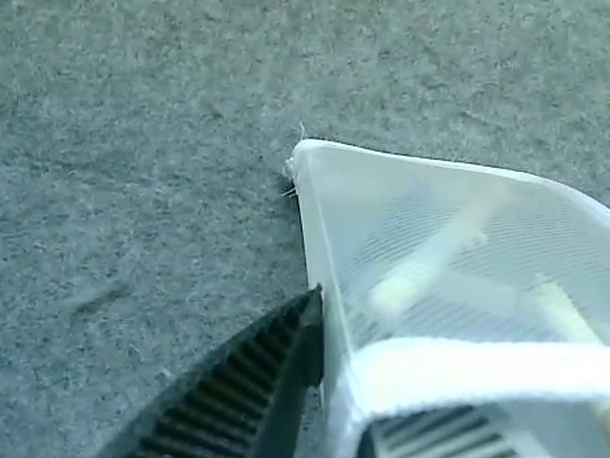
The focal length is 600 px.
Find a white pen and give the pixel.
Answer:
[429, 261]

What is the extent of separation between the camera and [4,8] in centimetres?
31.3

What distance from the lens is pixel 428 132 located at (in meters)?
0.295

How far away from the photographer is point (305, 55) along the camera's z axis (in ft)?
1.000

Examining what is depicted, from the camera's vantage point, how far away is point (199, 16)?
0.310 metres

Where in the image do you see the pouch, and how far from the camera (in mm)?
(489,233), 233 mm

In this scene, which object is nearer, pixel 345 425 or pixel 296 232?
pixel 345 425

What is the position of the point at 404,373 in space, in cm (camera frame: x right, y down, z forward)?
(1.6, 2.3, 9.6)

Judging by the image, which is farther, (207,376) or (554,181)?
(554,181)

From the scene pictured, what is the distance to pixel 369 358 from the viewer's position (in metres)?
0.100

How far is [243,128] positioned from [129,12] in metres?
0.085

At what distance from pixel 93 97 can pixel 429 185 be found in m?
0.169

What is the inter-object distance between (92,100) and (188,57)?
0.168 ft

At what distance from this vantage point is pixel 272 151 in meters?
0.296

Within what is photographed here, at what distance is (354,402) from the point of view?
9.4cm

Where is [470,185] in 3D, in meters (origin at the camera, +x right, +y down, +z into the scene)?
(0.076, -0.020, 0.271)

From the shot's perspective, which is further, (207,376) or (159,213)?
(159,213)

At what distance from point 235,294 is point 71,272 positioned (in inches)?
3.00

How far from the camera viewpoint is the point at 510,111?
0.297 meters
